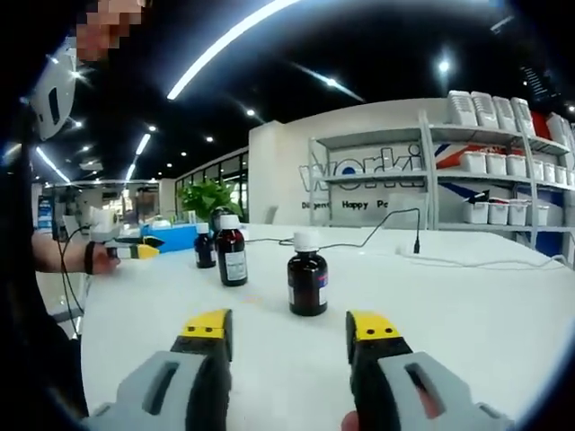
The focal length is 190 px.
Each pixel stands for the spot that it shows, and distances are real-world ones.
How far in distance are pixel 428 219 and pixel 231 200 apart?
5.963 ft

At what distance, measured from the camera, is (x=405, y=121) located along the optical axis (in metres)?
2.147

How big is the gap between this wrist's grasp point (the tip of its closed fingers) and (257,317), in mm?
110

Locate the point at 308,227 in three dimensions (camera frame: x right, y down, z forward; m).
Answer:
(0.081, 0.041, 1.157)

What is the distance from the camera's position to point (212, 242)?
39.6 centimetres

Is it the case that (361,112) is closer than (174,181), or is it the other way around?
(361,112)

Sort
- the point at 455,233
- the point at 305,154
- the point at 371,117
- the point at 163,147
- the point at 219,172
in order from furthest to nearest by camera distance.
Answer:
the point at 219,172 → the point at 163,147 → the point at 305,154 → the point at 371,117 → the point at 455,233

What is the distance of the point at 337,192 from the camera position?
2.833m

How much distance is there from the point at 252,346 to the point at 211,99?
3.491 m

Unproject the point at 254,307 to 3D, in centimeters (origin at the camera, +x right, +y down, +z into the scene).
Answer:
(-5.3, 11.3, 22.6)

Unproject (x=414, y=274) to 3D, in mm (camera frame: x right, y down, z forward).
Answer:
(223, 100, 297)

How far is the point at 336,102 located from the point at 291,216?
2.161 meters

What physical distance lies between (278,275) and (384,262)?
0.775 ft

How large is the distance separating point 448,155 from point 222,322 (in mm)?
2794

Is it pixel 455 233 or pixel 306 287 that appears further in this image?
pixel 455 233

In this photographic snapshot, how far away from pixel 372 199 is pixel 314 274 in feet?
8.519

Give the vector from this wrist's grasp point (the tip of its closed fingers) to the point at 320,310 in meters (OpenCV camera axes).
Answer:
(0.017, 0.048, 0.074)

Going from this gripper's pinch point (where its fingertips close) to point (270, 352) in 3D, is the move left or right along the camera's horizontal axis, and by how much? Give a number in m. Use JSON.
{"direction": "left", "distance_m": 0.033}

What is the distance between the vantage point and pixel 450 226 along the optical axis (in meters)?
1.515

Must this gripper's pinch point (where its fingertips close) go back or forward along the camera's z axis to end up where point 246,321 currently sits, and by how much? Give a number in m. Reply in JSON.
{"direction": "forward", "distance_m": 0.066}

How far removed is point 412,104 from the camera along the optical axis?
6.678 feet

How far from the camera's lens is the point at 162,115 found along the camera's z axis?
2.556 m

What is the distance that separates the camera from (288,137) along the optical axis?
3292 millimetres

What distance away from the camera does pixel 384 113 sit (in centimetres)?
231.4

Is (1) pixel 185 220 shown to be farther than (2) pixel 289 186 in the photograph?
No

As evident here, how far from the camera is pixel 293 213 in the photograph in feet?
10.844

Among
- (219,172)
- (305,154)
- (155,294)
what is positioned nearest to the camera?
(155,294)
